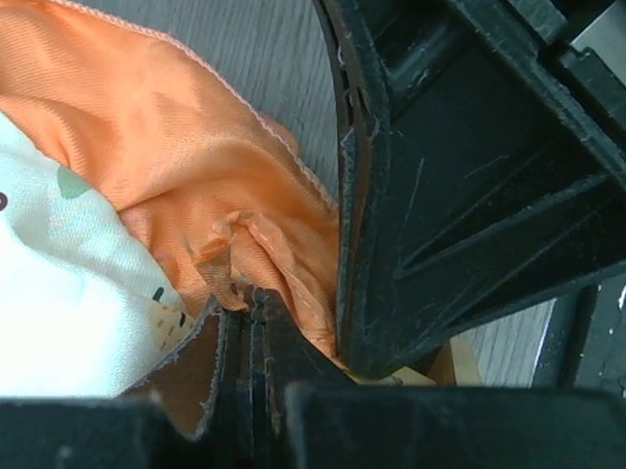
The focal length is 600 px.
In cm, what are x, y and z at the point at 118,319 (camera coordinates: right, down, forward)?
(-4.0, 1.7, 11.9)

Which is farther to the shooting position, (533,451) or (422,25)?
(422,25)

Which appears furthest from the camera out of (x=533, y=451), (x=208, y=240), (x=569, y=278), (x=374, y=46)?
(x=208, y=240)

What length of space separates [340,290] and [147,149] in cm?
6.0

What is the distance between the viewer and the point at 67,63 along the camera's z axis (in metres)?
0.163

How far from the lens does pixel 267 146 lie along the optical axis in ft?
0.491

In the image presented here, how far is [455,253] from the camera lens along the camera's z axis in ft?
0.431

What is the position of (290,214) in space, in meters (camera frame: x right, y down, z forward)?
(-0.006, -0.005, 0.156)

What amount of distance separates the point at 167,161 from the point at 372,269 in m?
0.057

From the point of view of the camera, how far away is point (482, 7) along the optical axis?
8.8cm

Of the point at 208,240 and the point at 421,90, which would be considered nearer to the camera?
the point at 421,90

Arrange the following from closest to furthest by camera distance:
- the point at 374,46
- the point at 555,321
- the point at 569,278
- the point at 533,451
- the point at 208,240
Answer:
1. the point at 533,451
2. the point at 374,46
3. the point at 569,278
4. the point at 208,240
5. the point at 555,321

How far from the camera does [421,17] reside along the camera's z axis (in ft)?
0.310

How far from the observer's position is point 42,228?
125 millimetres

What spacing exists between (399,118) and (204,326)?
5.2 cm

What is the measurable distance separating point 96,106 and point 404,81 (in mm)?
94

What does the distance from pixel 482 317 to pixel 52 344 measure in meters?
0.094

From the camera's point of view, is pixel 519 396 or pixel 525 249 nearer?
pixel 519 396

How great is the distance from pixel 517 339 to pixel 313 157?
0.367 ft

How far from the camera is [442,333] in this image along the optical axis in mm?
145

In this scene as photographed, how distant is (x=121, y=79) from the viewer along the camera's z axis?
0.160 meters

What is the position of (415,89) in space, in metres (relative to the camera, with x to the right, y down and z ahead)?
(0.017, -0.025, 0.103)

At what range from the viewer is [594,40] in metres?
0.093
